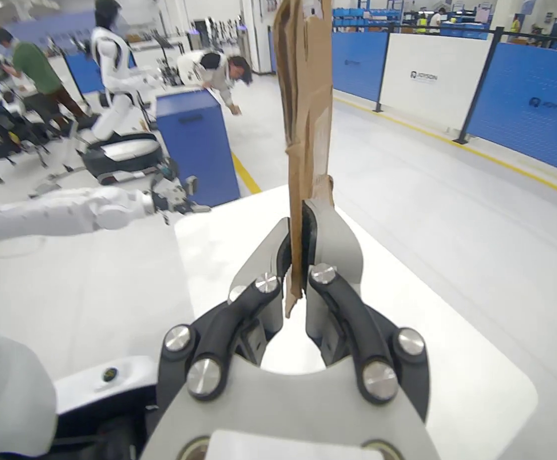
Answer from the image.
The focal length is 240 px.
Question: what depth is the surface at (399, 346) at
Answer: 0.068 metres

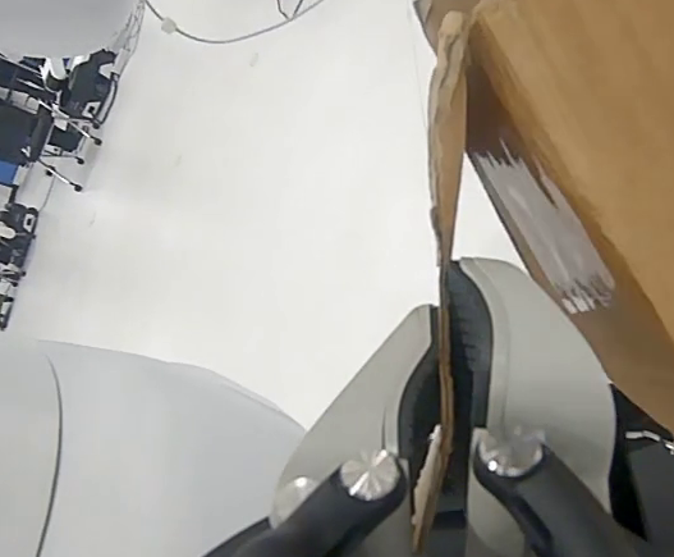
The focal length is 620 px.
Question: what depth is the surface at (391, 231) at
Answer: 1.558 metres

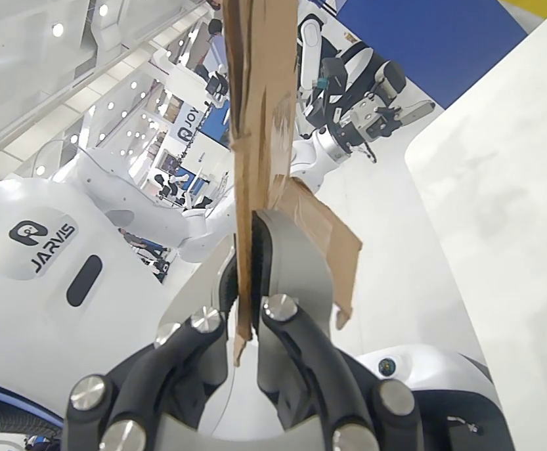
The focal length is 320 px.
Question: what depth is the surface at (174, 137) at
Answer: 5.751 metres

